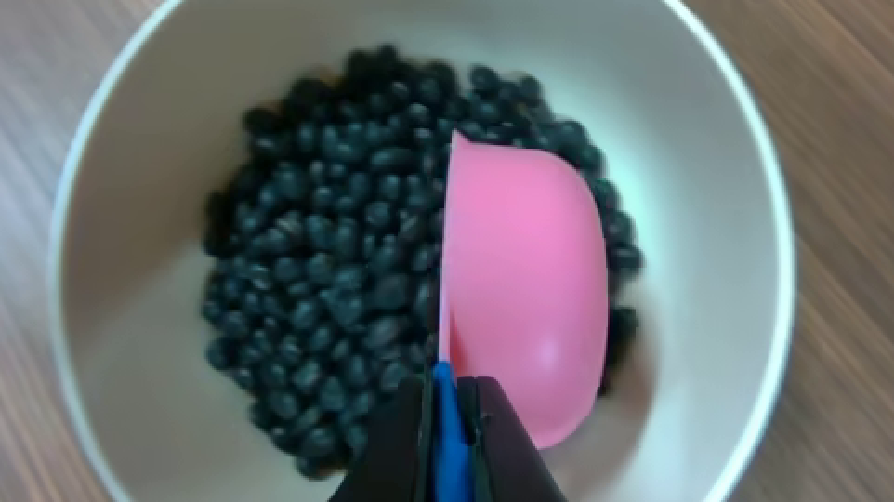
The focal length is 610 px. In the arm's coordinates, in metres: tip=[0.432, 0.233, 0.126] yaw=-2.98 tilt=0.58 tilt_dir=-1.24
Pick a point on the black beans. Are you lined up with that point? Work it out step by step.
Black beans: at (318, 298)
Where the gripper would land: (493, 328)
Gap right in the image ≈ -0.049 m
Gap up in the image ≈ 0.013 m
Image right, in the arm's axes = (cos(yaw), sin(yaw)) = (cos(-2.98), sin(-2.98)) = (-0.987, -0.161)
Image up, in the arm's axes = (-sin(yaw), cos(yaw)) = (0.161, -0.987)
Move = gap right * image right + gap up * image up = -0.049 * (-0.987, -0.161) + 0.013 * (0.161, -0.987) = (0.050, -0.005) m
Goal = tip + move = (0.432, 0.233) + (0.050, -0.005) = (0.482, 0.228) m
Distance to move = sqrt(0.050^2 + (-0.005)^2) = 0.050 m
Lined up (within 0.02 m)? 0.050 >= 0.02, so no
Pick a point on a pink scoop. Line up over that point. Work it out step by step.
Pink scoop: at (525, 298)
Where the gripper would land: (493, 328)
Gap right in the image ≈ 0.012 m
Gap up in the image ≈ 0.016 m
Image right, in the arm's axes = (cos(yaw), sin(yaw)) = (cos(-2.98), sin(-2.98)) = (-0.987, -0.161)
Image up, in the arm's axes = (-sin(yaw), cos(yaw)) = (0.161, -0.987)
Move = gap right * image right + gap up * image up = 0.012 * (-0.987, -0.161) + 0.016 * (0.161, -0.987) = (-0.009, -0.018) m
Goal = tip + move = (0.432, 0.233) + (-0.009, -0.018) = (0.423, 0.215) m
Distance to move = sqrt((-0.009)^2 + (-0.018)^2) = 0.02012 m
Lined up before the move (within 0.02 m)? 0.02012 >= 0.02, so no
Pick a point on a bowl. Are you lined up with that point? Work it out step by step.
Bowl: at (709, 205)
Where the gripper would land: (493, 328)
Gap right in the image ≈ 0.057 m
Gap up in the image ≈ 0.037 m
Image right, in the arm's axes = (cos(yaw), sin(yaw)) = (cos(-2.98), sin(-2.98)) = (-0.987, -0.161)
Image up, in the arm's axes = (-sin(yaw), cos(yaw)) = (0.161, -0.987)
Move = gap right * image right + gap up * image up = 0.057 * (-0.987, -0.161) + 0.037 * (0.161, -0.987) = (-0.050, -0.046) m
Goal = tip + move = (0.432, 0.233) + (-0.050, -0.046) = (0.382, 0.187) m
Distance to move = sqrt((-0.050)^2 + (-0.046)^2) = 0.068 m
Lined up (within 0.02 m)? 0.068 >= 0.02, so no
